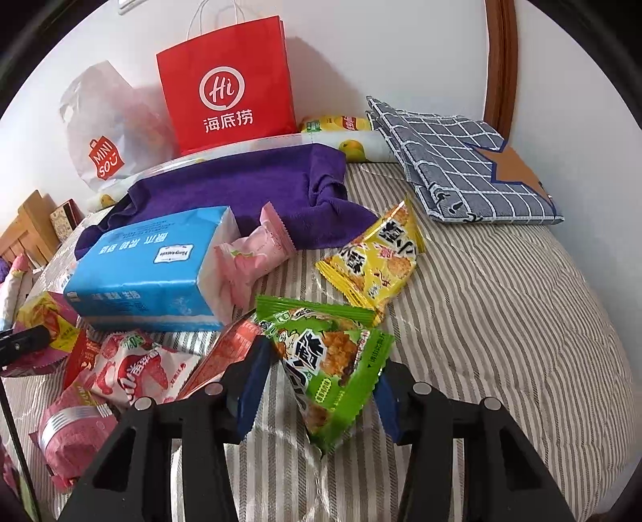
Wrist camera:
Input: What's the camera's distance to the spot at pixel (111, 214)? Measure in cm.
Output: 27.6 cm or so.
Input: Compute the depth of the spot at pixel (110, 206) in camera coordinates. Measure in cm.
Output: Depth: 37.6 cm.
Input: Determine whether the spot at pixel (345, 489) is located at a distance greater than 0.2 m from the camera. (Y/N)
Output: N
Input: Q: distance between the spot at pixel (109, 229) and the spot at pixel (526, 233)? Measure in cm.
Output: That's roughly 57.1 cm.
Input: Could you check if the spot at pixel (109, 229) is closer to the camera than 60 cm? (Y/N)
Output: Y
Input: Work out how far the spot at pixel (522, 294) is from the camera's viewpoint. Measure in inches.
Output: 6.6 in.
